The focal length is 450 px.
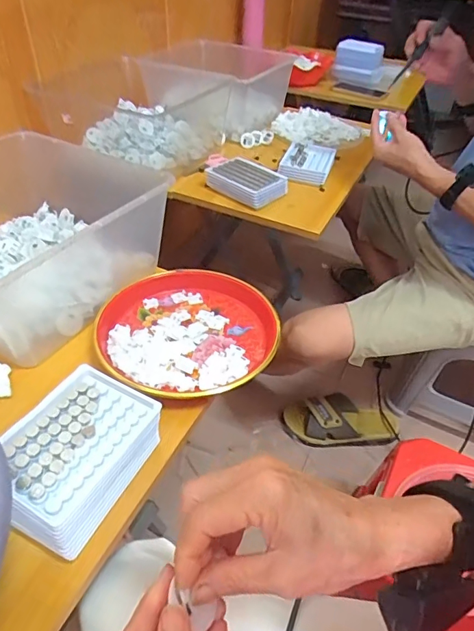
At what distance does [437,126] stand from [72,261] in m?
2.136

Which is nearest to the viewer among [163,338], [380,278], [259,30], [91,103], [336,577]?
[336,577]

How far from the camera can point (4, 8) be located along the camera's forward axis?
0.724 m

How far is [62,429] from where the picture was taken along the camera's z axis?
0.387 m

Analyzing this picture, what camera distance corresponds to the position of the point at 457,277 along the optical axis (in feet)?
2.719

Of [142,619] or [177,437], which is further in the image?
[177,437]

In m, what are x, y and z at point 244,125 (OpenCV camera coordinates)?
(0.016, -0.424, 0.995)

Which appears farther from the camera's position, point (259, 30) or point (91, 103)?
point (259, 30)

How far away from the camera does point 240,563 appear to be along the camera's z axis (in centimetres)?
24.4

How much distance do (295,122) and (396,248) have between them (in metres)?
0.389

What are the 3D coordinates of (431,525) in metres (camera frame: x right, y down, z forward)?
(0.114, 0.122, 0.260)

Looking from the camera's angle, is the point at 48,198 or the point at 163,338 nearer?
the point at 163,338

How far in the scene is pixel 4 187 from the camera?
27.44 inches

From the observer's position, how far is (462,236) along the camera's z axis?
2.640 feet

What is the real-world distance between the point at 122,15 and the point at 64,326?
72.5 cm

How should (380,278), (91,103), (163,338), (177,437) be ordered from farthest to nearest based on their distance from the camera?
(380,278), (91,103), (163,338), (177,437)

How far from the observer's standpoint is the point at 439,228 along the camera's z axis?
33.68 inches

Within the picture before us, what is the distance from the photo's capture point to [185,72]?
0.925 m

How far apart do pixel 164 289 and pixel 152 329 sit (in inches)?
3.25

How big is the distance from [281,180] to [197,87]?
12.23 inches

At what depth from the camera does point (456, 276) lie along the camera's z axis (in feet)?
2.722

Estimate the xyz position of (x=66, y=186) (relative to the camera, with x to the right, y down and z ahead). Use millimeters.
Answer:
(-262, -199, 686)

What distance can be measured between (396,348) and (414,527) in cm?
55.8
